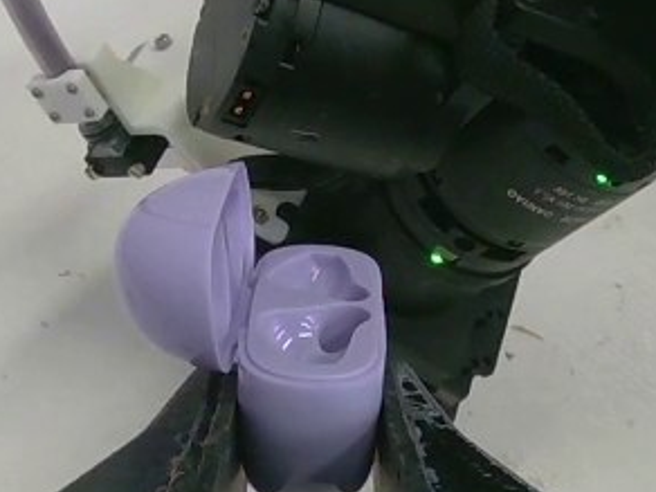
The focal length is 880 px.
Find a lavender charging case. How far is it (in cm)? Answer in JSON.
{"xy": [293, 322], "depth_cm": 12.6}
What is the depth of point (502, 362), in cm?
40.4
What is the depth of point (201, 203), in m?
0.123
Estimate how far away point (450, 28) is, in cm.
18.3
